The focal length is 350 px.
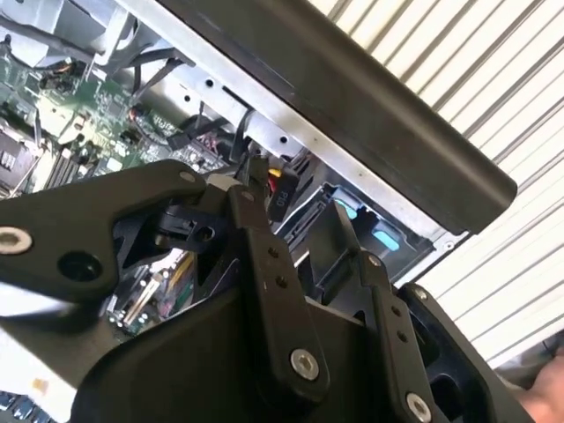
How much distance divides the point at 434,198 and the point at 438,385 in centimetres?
9.7

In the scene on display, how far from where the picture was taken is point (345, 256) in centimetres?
12.9

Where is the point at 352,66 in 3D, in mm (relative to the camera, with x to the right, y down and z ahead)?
(31, -63, 152)

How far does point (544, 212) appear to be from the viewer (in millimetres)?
339

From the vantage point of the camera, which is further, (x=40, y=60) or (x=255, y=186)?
(x=40, y=60)

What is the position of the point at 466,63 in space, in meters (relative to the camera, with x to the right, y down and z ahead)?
(0.156, -0.123, 0.290)

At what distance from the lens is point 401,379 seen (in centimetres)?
7.1

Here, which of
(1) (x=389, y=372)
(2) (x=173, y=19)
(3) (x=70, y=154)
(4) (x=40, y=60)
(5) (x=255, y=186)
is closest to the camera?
(1) (x=389, y=372)

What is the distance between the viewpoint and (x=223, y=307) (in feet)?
0.249

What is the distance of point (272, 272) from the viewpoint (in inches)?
3.25

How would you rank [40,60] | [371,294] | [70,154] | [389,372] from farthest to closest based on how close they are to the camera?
1. [70,154]
2. [40,60]
3. [371,294]
4. [389,372]

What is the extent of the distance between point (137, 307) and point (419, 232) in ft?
1.152

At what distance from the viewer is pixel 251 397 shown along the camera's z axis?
0.061m

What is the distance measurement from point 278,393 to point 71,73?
0.345m

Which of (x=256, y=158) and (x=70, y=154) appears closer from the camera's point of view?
(x=256, y=158)

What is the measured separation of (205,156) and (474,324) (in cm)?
36.0

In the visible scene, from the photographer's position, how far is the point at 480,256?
36.8 centimetres

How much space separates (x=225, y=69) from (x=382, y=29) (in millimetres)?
188

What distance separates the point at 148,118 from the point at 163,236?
0.259 meters

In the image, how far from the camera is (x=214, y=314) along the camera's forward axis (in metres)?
0.073

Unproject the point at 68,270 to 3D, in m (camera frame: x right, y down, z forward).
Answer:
(-0.039, 0.011, 0.063)

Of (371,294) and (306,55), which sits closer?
(371,294)

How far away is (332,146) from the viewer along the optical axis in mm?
165
